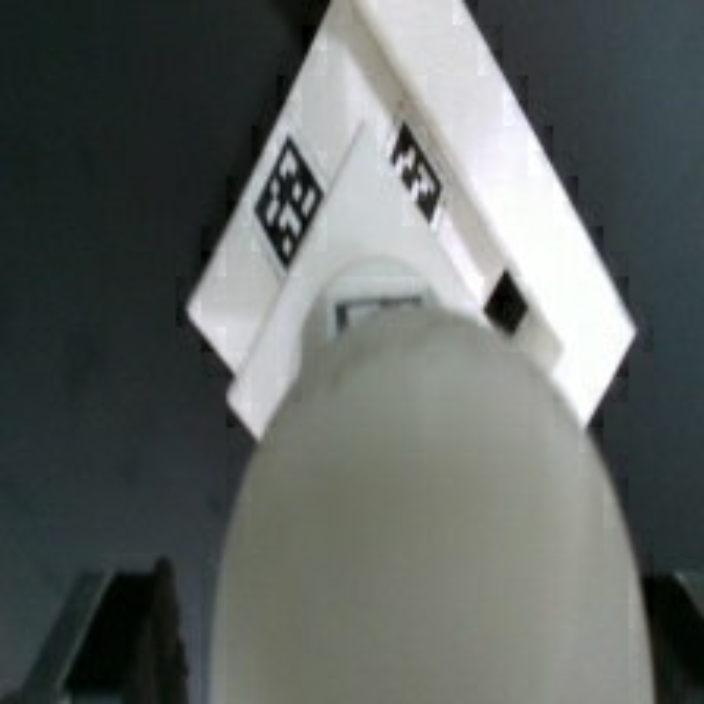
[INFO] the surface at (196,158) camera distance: 18 centimetres
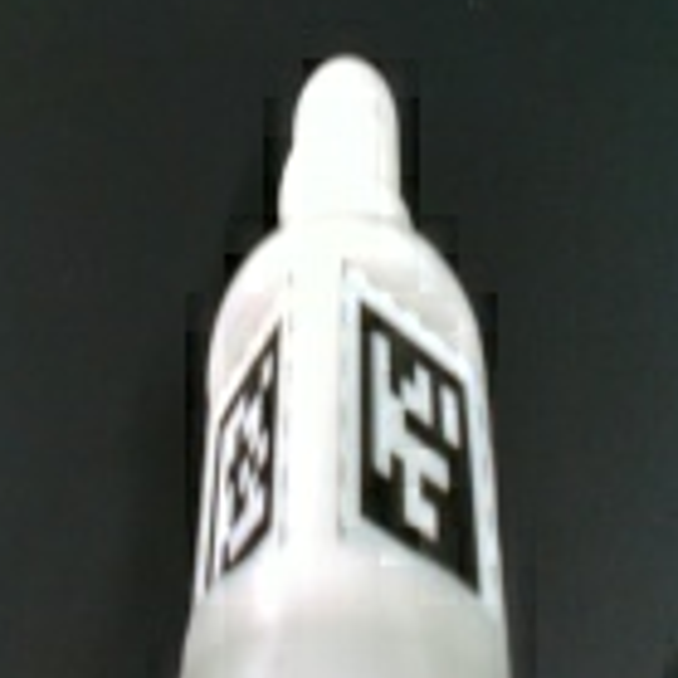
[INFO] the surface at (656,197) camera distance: 18 centimetres
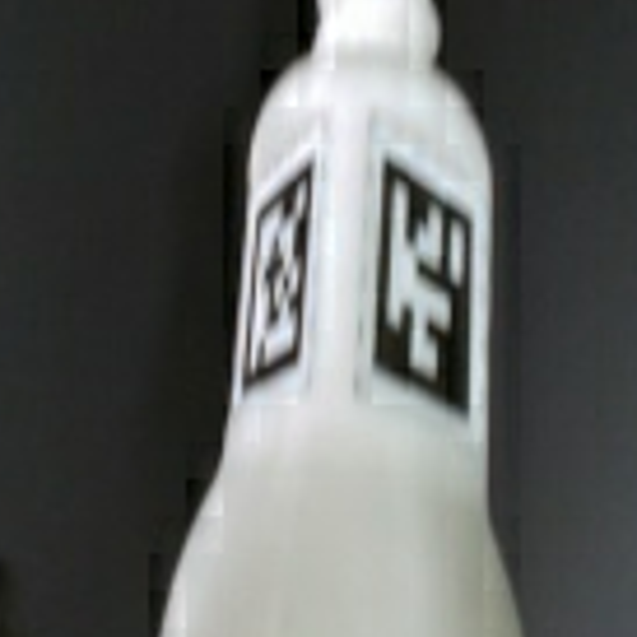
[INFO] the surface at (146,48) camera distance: 16 centimetres
